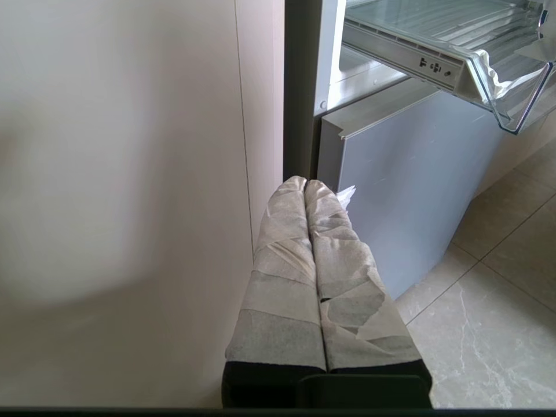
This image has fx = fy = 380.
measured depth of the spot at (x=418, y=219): 34.5 inches
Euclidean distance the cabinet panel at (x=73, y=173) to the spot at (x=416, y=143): 20.4 inches
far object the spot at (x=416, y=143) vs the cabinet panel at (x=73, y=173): The spot at (x=416, y=143)
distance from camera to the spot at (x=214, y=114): 17.7 inches
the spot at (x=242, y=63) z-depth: 17.2 inches
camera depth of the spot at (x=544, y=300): 48.7 inches
